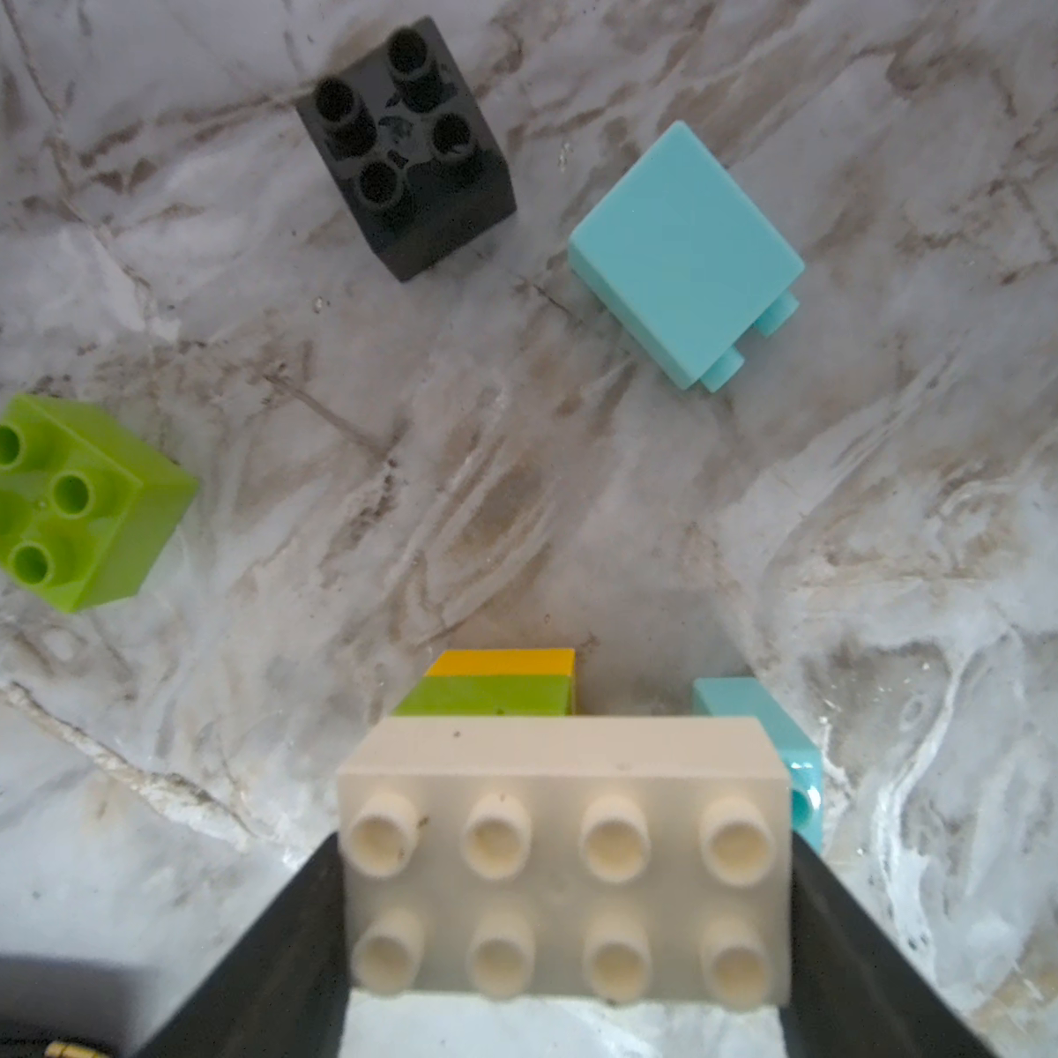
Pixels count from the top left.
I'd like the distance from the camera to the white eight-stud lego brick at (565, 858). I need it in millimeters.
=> 81 mm
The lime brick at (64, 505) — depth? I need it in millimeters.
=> 118 mm
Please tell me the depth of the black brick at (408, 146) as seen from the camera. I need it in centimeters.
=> 11.6 cm
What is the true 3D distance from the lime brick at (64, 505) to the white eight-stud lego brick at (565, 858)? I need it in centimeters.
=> 11.6 cm
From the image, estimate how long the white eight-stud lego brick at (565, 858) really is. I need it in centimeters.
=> 6.1 cm
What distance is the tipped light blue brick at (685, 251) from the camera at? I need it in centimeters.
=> 12.1 cm
